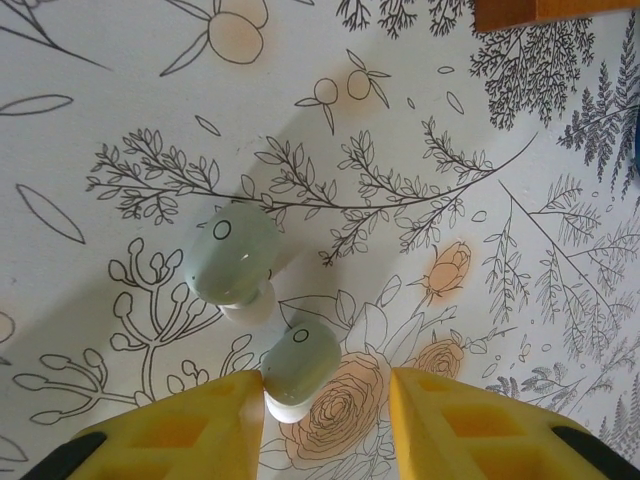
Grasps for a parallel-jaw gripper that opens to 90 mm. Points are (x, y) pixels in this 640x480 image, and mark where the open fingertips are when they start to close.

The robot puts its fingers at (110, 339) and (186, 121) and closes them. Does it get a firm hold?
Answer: No

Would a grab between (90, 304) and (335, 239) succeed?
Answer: Yes

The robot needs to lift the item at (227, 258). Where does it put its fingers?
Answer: [[119, 267], [309, 253]]

